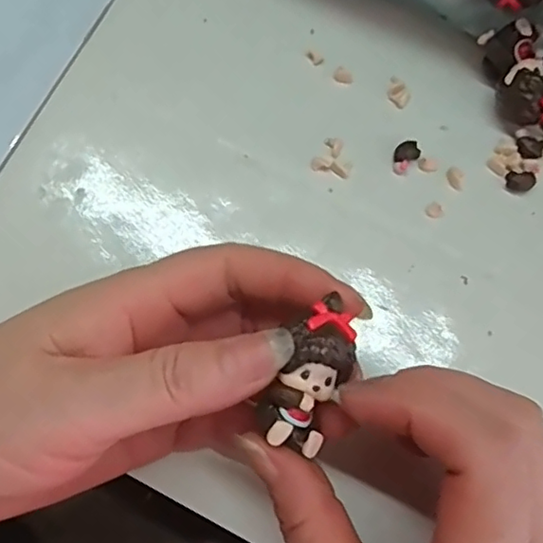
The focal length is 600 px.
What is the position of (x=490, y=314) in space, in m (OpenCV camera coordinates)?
(0.086, 0.017, 0.236)

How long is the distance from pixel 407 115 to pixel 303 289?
11.3cm

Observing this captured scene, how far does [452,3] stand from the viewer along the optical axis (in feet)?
0.845

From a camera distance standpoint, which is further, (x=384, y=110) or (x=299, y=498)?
(x=384, y=110)

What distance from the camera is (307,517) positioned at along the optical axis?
0.169m

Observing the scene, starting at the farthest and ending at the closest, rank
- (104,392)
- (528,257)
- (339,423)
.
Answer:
(528,257) → (339,423) → (104,392)

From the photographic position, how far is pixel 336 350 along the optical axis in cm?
17.1

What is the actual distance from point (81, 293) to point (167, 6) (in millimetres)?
154

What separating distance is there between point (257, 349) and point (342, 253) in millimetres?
84

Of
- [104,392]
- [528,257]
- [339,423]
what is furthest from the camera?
[528,257]

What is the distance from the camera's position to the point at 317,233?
0.245 m

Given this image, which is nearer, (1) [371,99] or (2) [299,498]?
(2) [299,498]

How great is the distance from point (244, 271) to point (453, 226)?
0.336 ft

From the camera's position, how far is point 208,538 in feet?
1.078

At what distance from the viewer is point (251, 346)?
17.2cm

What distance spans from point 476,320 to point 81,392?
0.152 m

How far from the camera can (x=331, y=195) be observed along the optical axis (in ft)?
0.817

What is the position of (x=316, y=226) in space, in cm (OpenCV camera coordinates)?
(1.9, -1.9, 24.5)

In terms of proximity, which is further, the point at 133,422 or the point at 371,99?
the point at 371,99

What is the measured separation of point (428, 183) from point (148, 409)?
0.494 ft

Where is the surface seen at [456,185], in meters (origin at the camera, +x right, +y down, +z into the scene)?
(0.076, -0.036, 0.248)

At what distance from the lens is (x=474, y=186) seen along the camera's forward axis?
248 millimetres

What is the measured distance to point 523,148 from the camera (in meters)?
0.248
